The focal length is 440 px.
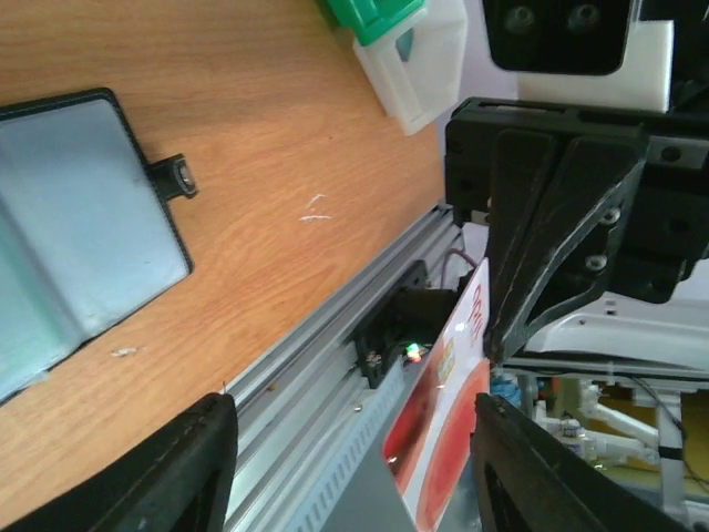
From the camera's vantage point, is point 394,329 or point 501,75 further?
point 501,75

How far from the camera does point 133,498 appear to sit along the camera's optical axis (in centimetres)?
5.5

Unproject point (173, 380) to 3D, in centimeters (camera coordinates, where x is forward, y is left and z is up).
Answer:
(24.3, 10.0, -6.6)

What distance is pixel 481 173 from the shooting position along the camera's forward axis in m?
0.180

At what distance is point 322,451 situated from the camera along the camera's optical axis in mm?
366

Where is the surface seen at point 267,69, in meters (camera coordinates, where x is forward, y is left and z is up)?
(0.320, 0.062, 0.143)

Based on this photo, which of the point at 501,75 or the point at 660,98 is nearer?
the point at 660,98

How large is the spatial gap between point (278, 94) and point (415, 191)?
293 mm

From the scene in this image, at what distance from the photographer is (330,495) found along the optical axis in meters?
0.373

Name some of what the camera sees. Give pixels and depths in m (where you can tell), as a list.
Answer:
- card [449, 427]
- teal strip [22, 321]: 0.170 m

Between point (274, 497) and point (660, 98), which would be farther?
point (274, 497)

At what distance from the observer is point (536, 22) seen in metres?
0.131

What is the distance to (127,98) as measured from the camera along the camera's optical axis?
223 millimetres

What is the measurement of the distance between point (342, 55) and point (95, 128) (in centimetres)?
28.3

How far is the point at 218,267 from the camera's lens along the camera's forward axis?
275 mm

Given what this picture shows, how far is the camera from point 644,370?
1.988 ft

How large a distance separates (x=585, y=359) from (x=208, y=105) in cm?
62.8

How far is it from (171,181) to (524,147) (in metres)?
0.165
